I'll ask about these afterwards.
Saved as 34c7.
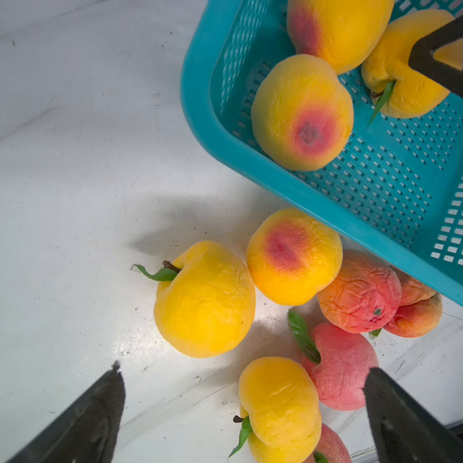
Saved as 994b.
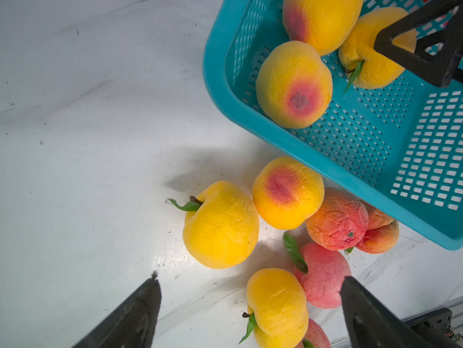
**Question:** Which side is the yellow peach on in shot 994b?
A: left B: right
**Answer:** B

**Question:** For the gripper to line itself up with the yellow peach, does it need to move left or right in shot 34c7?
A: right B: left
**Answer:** A

